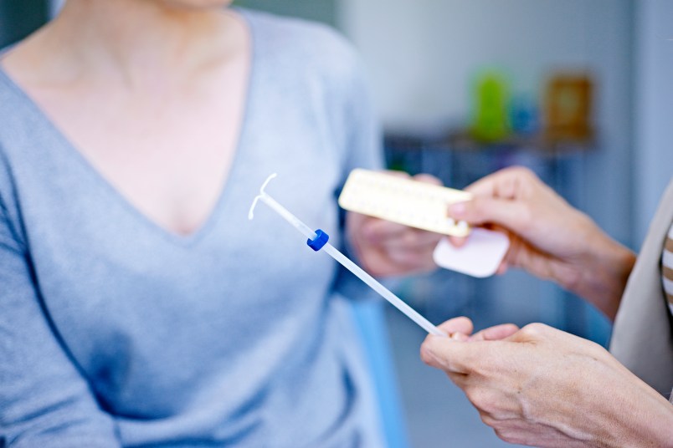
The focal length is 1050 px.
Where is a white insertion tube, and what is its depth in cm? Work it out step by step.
Position in the image: (345, 262)
Edge pixels: (259, 195), (445, 335)
Size in pixels = √((445 − 259)² + (335 − 195)²) = 233 px
True size ≈ 16.8 cm
Depth = focal length × true size ÷ size in pixels = 1050 × 16.8 ÷ 233 = 75.7 cm
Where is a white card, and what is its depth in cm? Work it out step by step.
Position in the image: (474, 253)
Edge pixels: (434, 260), (509, 246)
Size in pixels = √((509 − 434)² + (260 − 246)²) = 76 px
True size ≈ 6.6 cm
Depth = focal length × true size ÷ size in pixels = 1050 × 6.6 ÷ 76 = 91.2 cm
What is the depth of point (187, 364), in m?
0.918
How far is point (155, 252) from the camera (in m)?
0.876
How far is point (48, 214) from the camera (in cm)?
85.1
